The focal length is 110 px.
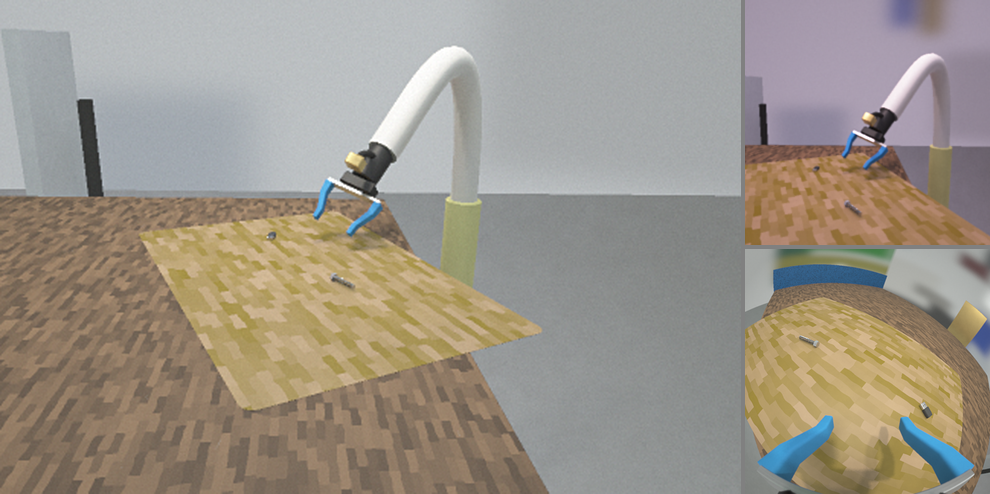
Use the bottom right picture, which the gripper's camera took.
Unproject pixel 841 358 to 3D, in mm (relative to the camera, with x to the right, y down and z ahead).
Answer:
(-50, -26, 208)

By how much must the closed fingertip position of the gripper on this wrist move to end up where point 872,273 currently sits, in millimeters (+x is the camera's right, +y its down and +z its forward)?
(49, -1084, 720)

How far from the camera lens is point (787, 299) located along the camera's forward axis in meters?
0.353

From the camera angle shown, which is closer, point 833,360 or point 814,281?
point 833,360

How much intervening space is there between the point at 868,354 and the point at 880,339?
0.250 feet

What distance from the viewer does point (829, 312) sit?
31.7 cm

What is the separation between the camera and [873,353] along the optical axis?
239 millimetres

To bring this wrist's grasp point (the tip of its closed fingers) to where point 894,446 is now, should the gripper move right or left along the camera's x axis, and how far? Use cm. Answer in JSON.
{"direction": "right", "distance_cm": 4.1}

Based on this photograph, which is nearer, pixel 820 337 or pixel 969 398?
pixel 820 337

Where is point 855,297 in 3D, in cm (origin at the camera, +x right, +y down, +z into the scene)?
(-6.3, -40.5, 50.0)

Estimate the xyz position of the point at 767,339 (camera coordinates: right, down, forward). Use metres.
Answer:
(-0.249, -0.079, 0.183)

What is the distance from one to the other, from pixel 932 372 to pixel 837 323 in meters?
0.296

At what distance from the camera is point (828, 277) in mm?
660

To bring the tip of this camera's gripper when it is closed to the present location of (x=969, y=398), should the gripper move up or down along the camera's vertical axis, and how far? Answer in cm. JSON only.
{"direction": "down", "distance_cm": 3.4}

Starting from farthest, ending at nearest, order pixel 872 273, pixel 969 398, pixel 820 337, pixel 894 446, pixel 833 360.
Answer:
pixel 872 273
pixel 969 398
pixel 820 337
pixel 833 360
pixel 894 446

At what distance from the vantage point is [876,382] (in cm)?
19.4

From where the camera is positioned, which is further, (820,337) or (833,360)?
(820,337)

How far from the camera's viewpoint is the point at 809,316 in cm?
27.8

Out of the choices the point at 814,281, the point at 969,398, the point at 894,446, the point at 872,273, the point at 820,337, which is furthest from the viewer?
the point at 872,273

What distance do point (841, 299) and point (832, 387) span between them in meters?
0.465

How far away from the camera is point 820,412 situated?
0.451 feet

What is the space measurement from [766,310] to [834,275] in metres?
0.736

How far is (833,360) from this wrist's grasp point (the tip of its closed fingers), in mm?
136

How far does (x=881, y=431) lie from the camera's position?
0.466 feet

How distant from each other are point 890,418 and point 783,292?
86.6 cm

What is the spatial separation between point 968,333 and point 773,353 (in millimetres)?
1435

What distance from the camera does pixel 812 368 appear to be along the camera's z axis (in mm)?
176
